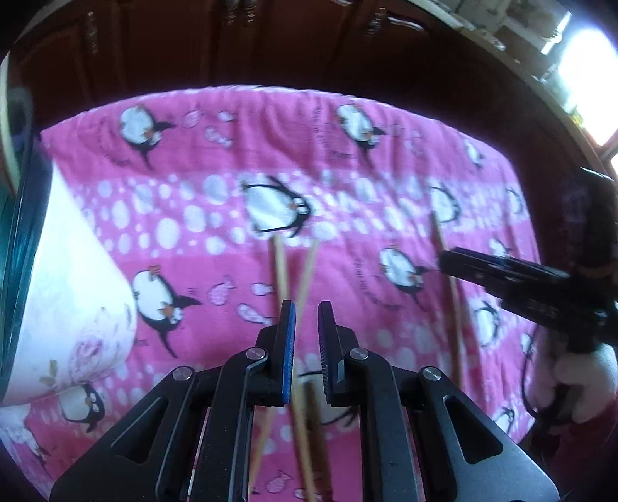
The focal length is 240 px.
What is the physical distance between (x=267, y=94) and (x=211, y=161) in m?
0.07

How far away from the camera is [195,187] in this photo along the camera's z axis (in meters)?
0.17

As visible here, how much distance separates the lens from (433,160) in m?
0.23

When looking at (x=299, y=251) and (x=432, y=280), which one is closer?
(x=299, y=251)

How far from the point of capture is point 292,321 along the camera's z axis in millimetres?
102

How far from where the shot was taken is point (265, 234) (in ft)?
0.57

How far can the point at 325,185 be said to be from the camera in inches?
7.88

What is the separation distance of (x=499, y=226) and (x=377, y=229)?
223 mm

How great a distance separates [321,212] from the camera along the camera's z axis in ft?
0.63

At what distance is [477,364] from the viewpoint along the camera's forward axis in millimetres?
168

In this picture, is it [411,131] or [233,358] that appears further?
[411,131]

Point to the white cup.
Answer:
(70, 289)

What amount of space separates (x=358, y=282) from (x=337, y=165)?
4.03 inches

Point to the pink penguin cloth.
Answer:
(193, 155)

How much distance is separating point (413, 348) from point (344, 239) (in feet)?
0.35

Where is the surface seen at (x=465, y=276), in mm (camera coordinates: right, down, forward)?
(123, 18, 153)

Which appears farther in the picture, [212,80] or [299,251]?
[212,80]

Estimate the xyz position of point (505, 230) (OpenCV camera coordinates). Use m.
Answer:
(0.293, -0.033, 0.256)

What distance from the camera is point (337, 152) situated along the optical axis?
19.5 cm
